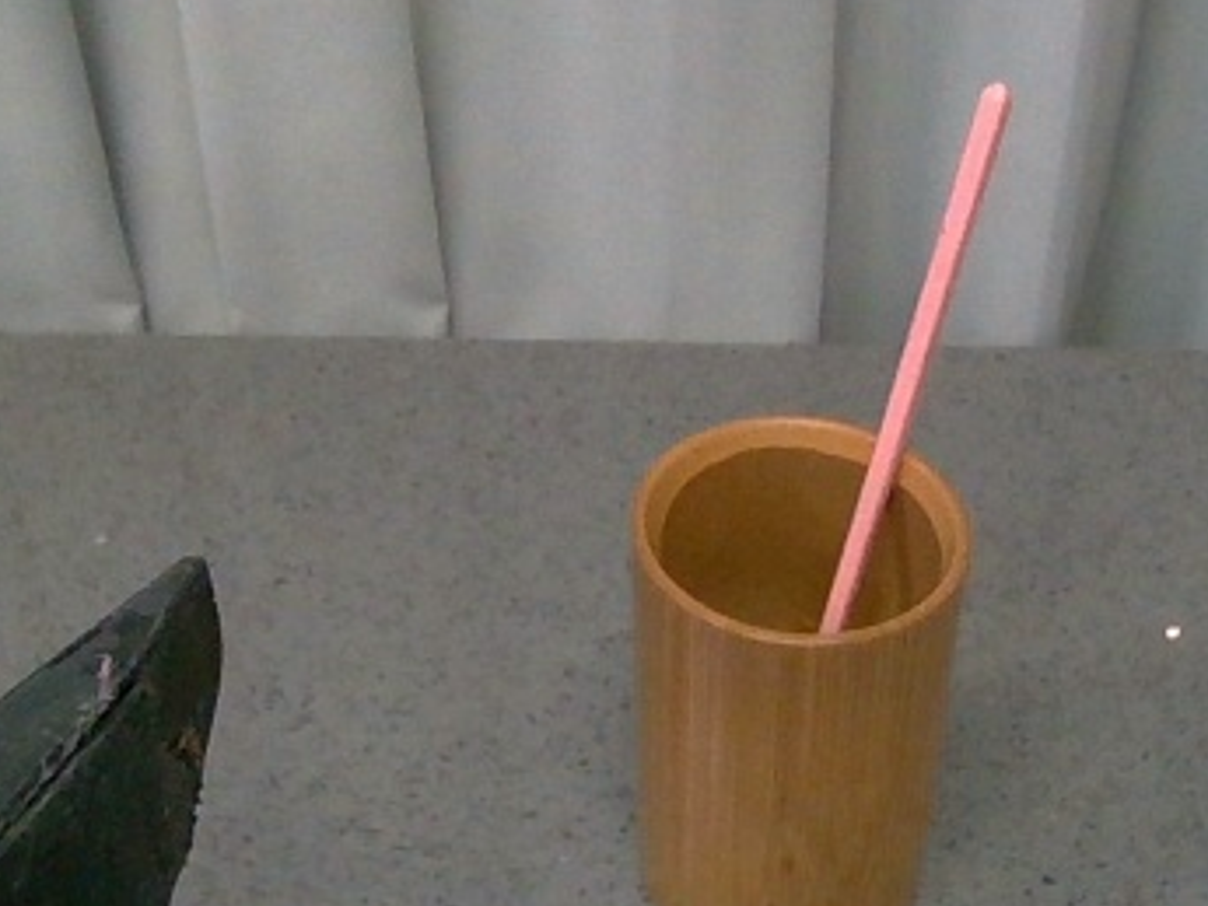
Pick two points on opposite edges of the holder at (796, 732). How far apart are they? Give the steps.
Actual span ~ 7.4 cm
Edge pixels: (639, 699), (943, 699)
Span in the image = 943 - 639 = 304 px
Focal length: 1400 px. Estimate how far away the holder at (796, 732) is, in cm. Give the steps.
Depth = focal length * actual span / span in the image = 1400 * 7.4 / 304 = 34.1 cm
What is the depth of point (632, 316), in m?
0.640
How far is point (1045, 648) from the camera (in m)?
0.475
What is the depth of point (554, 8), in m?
0.574
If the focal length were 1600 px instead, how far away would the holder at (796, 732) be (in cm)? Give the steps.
Depth = focal length * actual span / span in the image = 1600 * 7.4 / 304 = 38.9 cm
